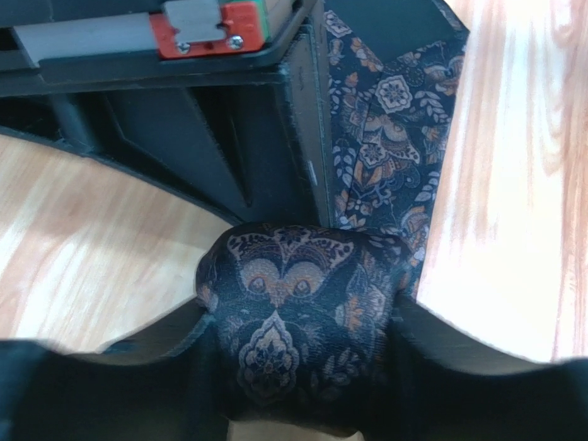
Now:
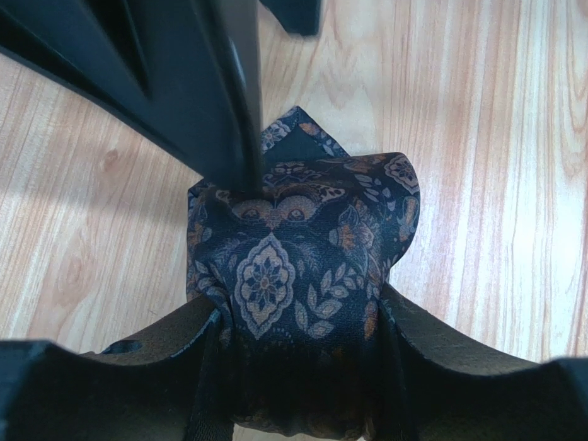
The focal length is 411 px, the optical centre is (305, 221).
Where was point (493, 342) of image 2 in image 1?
[477, 313]
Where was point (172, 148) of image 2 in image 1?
moved
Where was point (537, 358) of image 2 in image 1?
[519, 334]
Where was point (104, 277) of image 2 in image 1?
[101, 212]
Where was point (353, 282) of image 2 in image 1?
moved
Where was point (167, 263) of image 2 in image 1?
[165, 206]
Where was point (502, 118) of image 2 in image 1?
[488, 117]
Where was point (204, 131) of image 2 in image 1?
moved
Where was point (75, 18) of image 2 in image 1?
moved
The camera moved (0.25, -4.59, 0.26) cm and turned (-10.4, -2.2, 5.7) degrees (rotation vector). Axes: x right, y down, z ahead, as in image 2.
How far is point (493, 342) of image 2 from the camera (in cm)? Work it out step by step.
Same point in image 1: (477, 313)
Lens distortion: small
With the camera's turn undone = (477, 313) rotated by (10.4, 2.2, -5.7) degrees = (497, 220)
Disparity in y = 220 - 342 = -122 px
Pixels from centre = 220 - 221 = -1 px
Depth = (focal length * move down - pixels from centre * move ahead) / disparity = (411 * (-4.59) - (-1) * 0.26) / (-122) = (-1886.49 - (-0.26)) / (-122) = -1886.23 / (-122) = 15.5 cm
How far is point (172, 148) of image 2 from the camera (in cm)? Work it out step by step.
Same point in image 1: it moved, so can't triangulate
Estimated depth ≈ 9.7 cm
